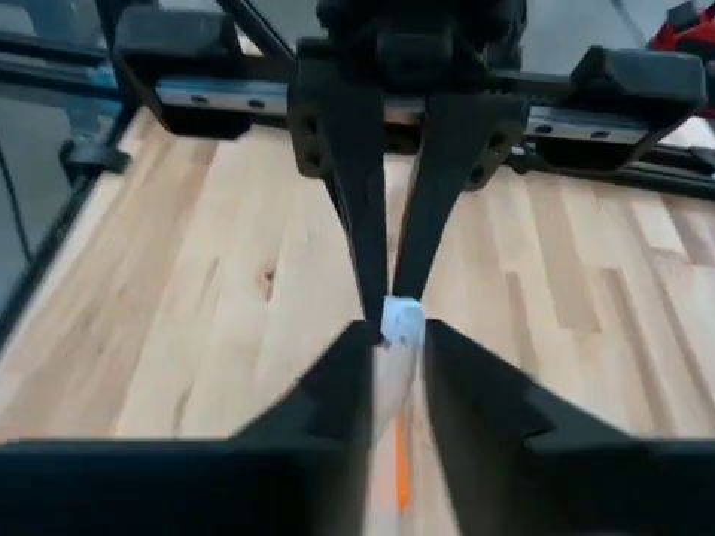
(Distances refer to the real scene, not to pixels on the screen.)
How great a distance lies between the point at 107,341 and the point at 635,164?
0.61m

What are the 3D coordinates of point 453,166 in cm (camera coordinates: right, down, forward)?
(2.9, -3.1, 14.8)

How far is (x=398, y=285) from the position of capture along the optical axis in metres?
0.14

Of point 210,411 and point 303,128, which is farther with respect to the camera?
point 210,411

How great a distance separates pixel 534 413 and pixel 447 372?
0.02 m

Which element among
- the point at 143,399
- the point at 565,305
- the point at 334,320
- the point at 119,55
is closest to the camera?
the point at 119,55

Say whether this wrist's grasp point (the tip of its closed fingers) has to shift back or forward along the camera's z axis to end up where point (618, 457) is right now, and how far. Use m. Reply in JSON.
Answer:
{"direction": "back", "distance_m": 0.069}

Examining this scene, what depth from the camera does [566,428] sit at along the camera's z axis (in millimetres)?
62

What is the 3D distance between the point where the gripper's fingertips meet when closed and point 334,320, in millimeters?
307

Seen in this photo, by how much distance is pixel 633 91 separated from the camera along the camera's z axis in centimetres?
14.8

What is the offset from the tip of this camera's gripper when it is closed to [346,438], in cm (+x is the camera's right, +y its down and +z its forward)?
(-1.0, 0.3, -5.0)

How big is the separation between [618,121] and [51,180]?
164.1 centimetres

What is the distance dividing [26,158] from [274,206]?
4.565 feet

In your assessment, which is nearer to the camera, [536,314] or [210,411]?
[210,411]

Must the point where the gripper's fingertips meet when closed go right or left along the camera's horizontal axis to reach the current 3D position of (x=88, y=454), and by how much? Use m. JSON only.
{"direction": "left", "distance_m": 0.029}

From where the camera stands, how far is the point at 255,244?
450mm

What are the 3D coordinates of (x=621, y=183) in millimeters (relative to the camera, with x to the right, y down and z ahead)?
(323, -103, 591)

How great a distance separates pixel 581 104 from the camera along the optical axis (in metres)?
0.17

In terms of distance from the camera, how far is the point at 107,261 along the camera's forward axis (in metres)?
0.41

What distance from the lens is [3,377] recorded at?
0.34 m

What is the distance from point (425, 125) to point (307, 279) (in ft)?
0.98

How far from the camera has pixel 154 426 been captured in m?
0.34

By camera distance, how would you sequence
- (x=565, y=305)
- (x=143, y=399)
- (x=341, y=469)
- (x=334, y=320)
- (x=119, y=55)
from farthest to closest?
(x=565, y=305), (x=334, y=320), (x=143, y=399), (x=119, y=55), (x=341, y=469)

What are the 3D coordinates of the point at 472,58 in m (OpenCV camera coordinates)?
(0.038, -0.068, 0.157)

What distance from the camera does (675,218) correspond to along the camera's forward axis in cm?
56.9

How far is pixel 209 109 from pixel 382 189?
0.273ft

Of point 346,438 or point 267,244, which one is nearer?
point 346,438
